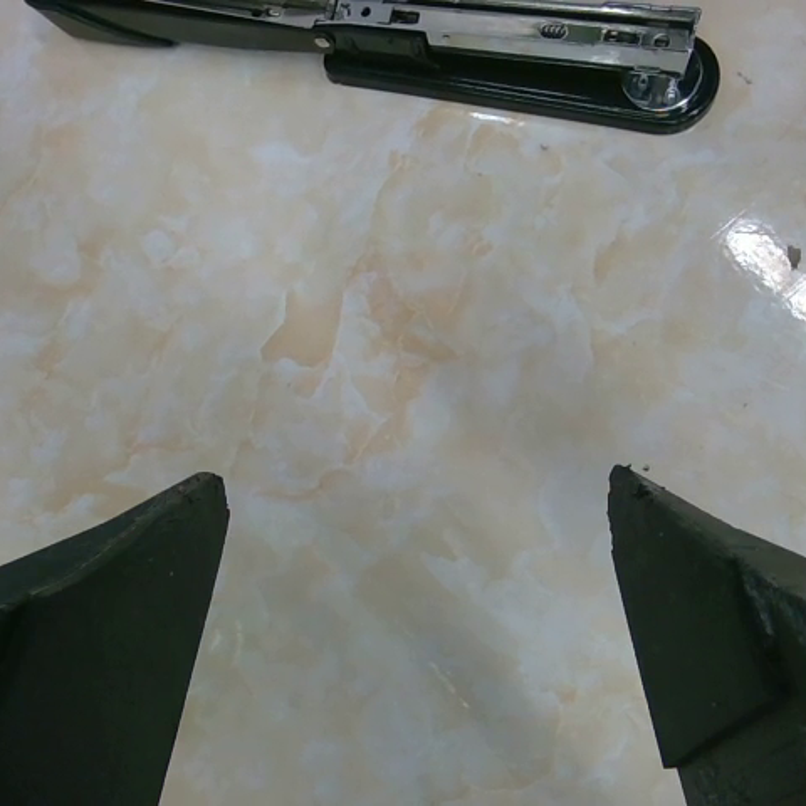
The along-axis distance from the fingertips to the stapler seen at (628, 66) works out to 6.1 inches.
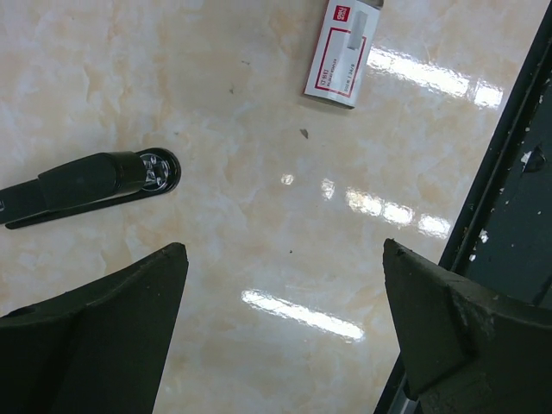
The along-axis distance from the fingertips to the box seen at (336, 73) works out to 5.6 inches.
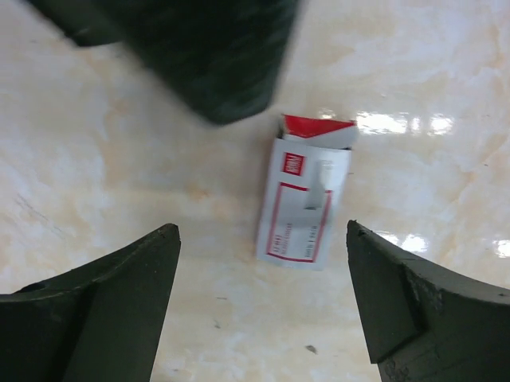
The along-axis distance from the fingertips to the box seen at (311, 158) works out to 1.0 inches.
